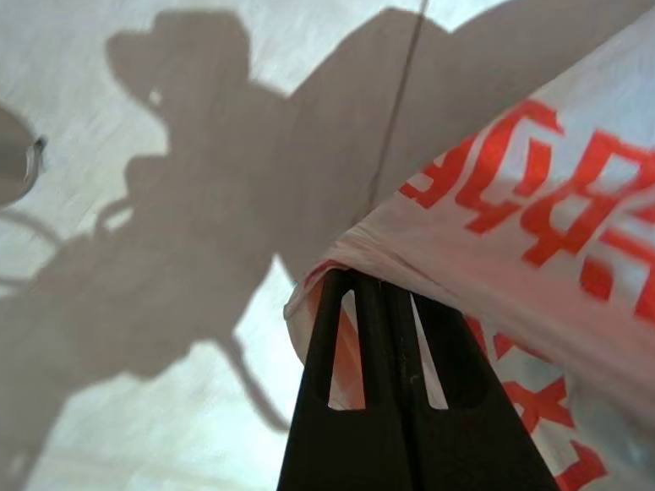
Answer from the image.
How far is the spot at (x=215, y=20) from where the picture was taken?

Maybe 30.3cm.

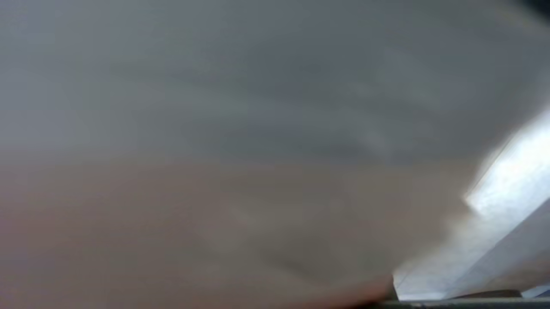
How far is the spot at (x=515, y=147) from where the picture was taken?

Maybe 42.7cm.

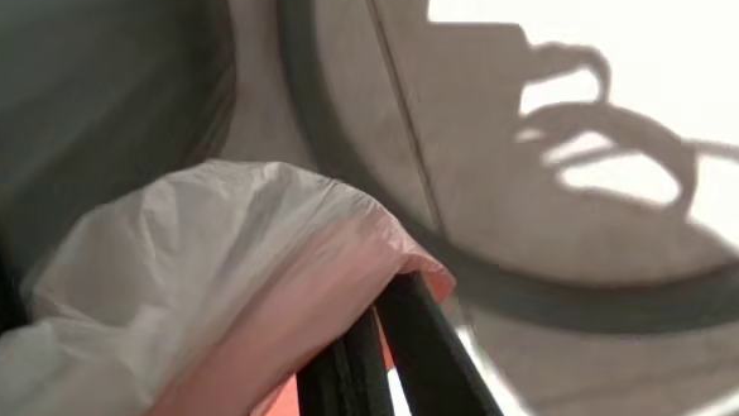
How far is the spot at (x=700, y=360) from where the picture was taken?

Maybe 31.8cm.

